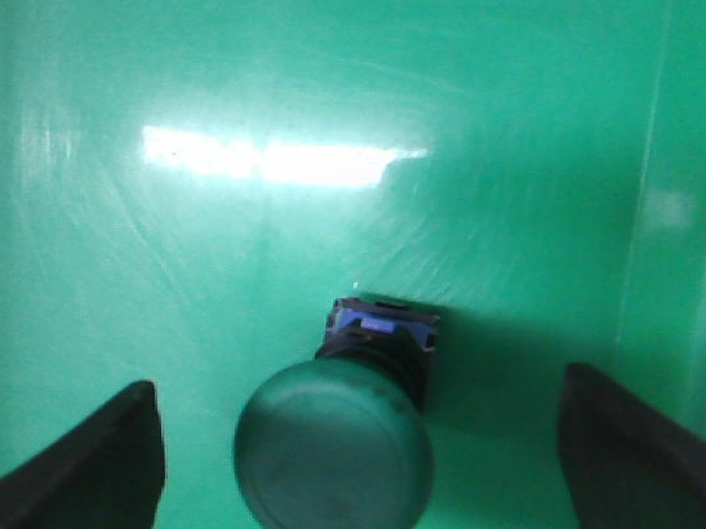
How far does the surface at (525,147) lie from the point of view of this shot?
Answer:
That's 187 mm.
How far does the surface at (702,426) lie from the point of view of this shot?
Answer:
That's 166 mm.
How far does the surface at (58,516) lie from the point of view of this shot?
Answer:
That's 79 mm.
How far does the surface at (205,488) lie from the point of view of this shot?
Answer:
That's 212 mm.
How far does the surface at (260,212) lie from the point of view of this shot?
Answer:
That's 201 mm.
